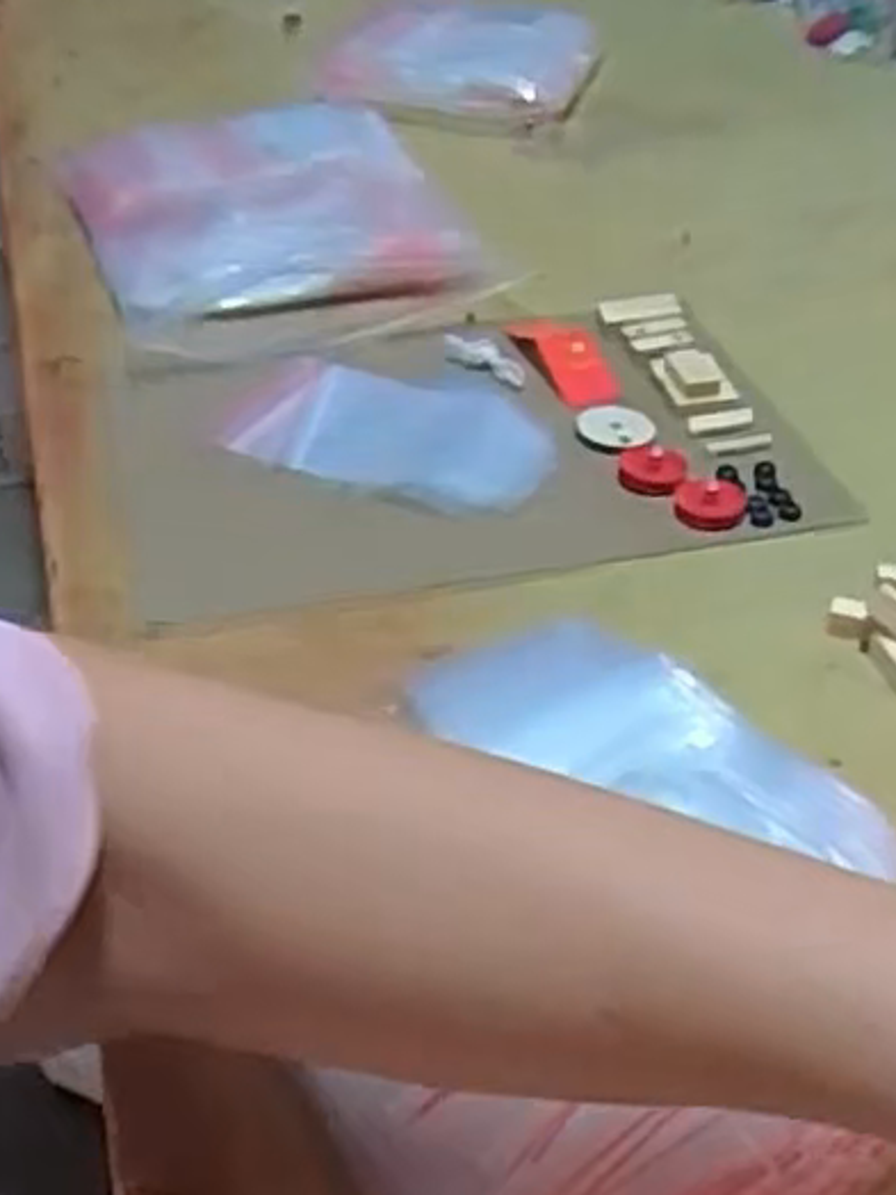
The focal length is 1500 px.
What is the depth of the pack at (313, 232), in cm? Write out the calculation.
Edges: (62, 165), (512, 282)
Physical size ≈ 25.3 cm
Apparent size = √((512 − 62)² + (282 − 165)²) = 465 px
Distance from the camera = focal length × physical size / apparent size = 1500 × 25.3 / 465 = 81.6 cm
